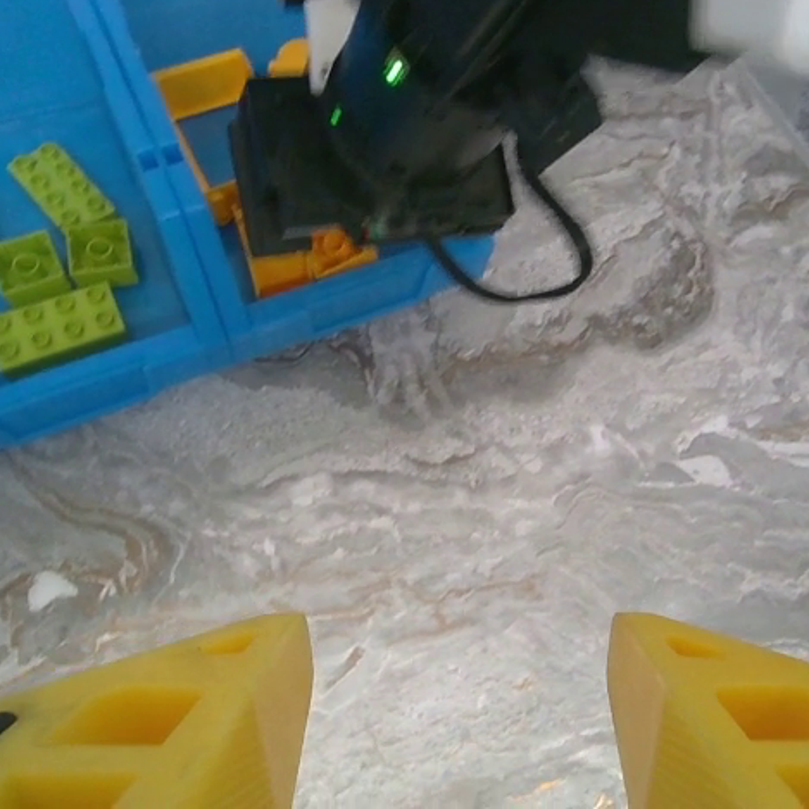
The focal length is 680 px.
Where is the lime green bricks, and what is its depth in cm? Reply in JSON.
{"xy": [37, 259], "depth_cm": 36.2}
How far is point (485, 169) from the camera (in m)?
0.281
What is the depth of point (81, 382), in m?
0.310
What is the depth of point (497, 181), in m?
0.283
